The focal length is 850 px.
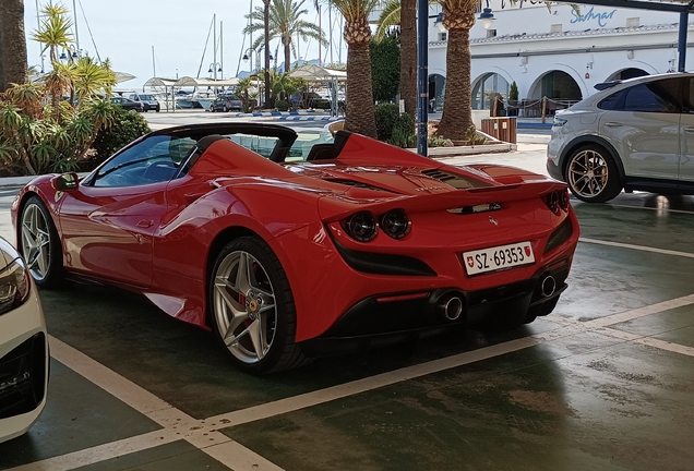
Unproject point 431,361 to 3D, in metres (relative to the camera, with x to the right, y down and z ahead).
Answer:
(0.45, 0.67, 4.50)

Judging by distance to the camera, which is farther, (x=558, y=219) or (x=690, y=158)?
(x=690, y=158)

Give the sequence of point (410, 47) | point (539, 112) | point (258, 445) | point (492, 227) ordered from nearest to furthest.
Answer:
1. point (258, 445)
2. point (492, 227)
3. point (410, 47)
4. point (539, 112)

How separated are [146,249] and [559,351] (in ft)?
7.77

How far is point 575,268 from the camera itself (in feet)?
22.5

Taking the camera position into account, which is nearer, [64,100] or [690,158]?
[690,158]

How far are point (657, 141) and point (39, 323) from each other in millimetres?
8235

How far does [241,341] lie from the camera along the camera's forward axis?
14.3ft

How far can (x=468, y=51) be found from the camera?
74.8 feet

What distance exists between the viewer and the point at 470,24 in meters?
22.8

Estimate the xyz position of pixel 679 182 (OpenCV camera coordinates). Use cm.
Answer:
(379, -60, 973)

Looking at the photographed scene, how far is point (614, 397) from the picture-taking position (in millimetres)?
3938

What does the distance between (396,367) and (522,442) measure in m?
1.08

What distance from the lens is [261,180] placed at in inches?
173

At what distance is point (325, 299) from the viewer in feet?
12.5

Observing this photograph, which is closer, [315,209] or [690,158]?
[315,209]

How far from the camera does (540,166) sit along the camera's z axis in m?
17.0

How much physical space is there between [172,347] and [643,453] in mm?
2589

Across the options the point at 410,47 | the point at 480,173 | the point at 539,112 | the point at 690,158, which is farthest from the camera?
the point at 539,112

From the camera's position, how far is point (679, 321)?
5.27 m

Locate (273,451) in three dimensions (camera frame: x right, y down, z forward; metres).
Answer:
(-0.29, 0.85, 3.33)

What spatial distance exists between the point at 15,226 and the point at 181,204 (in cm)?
224

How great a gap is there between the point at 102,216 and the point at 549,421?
301cm
